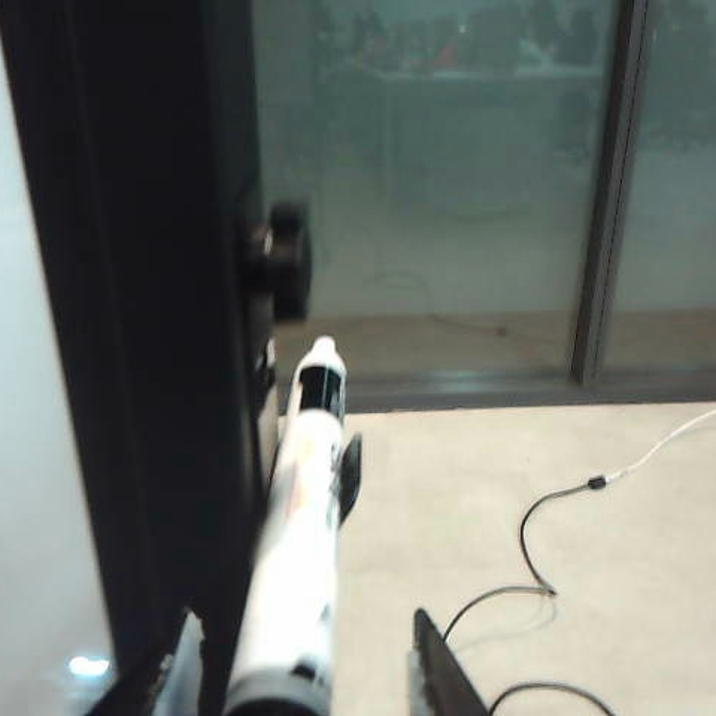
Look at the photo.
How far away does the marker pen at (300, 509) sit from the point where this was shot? approximately 13 centimetres
